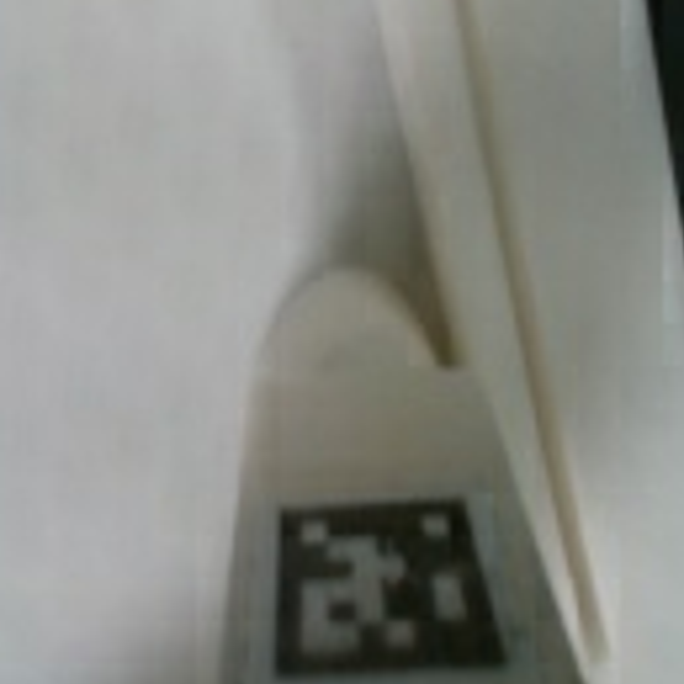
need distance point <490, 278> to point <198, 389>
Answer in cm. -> 5.0 cm
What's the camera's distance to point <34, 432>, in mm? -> 134 mm
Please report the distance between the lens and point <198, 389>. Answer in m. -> 0.136 m
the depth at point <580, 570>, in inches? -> 4.7 in
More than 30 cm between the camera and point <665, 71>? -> No
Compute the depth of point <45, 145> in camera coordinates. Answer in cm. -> 12.8 cm
